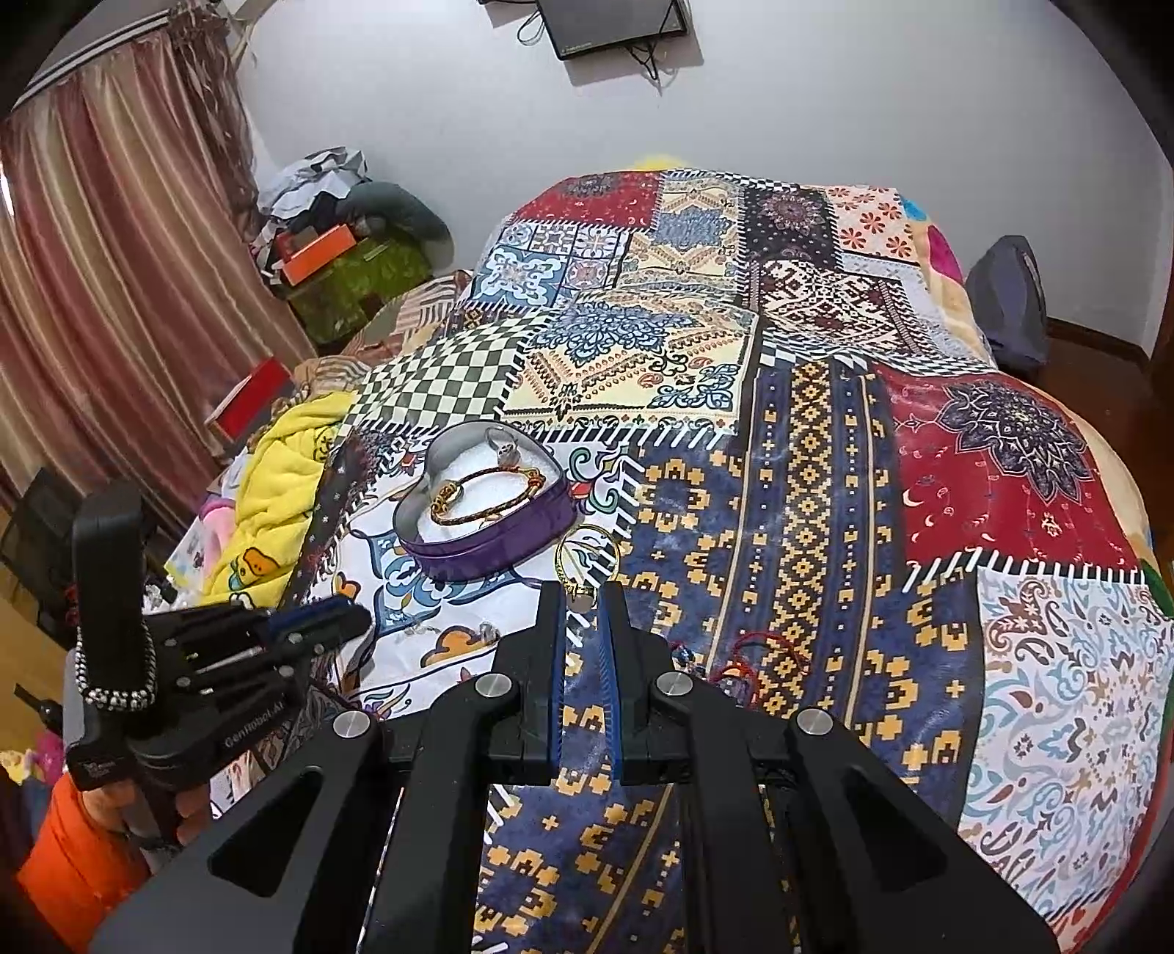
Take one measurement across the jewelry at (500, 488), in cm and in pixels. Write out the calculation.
Actual size ≈ 6.8 cm
Edge pixels: (430, 508), (544, 477)
Size in the image = √((544 − 430)² + (508 − 477)²) = 118 px
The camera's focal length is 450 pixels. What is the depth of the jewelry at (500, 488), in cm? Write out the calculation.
Distance = focal length × actual size / size in the image = 450 × 6.8 / 118 = 25.9 cm
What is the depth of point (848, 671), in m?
0.141
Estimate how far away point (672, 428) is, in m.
0.255
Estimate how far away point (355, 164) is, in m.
1.246
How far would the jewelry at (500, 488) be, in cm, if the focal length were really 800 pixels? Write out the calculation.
Distance = focal length × actual size / size in the image = 800 × 6.8 / 118 = 46.1 cm
